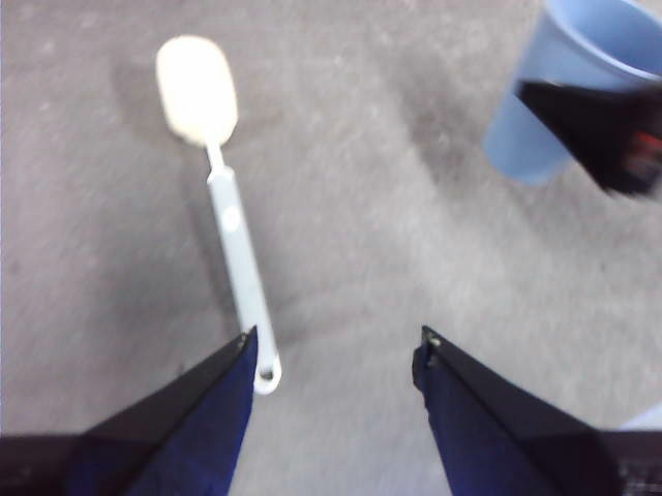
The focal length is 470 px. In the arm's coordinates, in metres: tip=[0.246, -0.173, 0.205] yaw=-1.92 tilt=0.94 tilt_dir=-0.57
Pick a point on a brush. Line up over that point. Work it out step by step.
Brush: at (234, 227)
Where the gripper would land: (248, 448)
Gap right in the image ≈ -0.027 m
Gap up in the image ≈ 0.142 m
Image right, in the arm's axes = (cos(yaw), sin(yaw)) = (cos(-1.92), sin(-1.92)) = (-0.342, -0.940)
Image up, in the arm's axes = (-sin(yaw), cos(yaw)) = (0.940, -0.342)
Move = gap right × image right + gap up × image up = -0.027 × (-0.342, -0.940) + 0.142 × (0.940, -0.342) = (0.143, -0.023) m
New position = tip + move = (0.246, -0.173) + (0.143, -0.023) = (0.389, -0.196) m
Distance to move = √(0.143² + (-0.023)²) = 0.145 m
Lined up before moving (within 0.02 m)? 0.145 ≥ 0.02, so no
